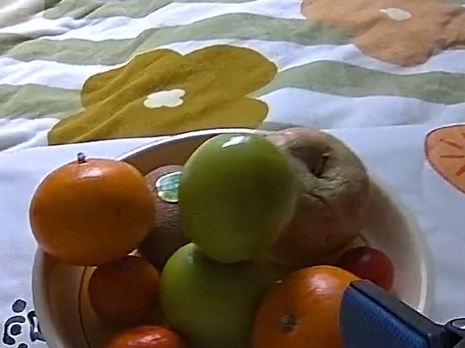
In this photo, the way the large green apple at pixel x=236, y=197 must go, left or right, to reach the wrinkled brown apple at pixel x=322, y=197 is right.
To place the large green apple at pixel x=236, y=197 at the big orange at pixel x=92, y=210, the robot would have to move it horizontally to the left in the image.
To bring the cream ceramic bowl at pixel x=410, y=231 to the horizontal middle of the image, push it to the left.
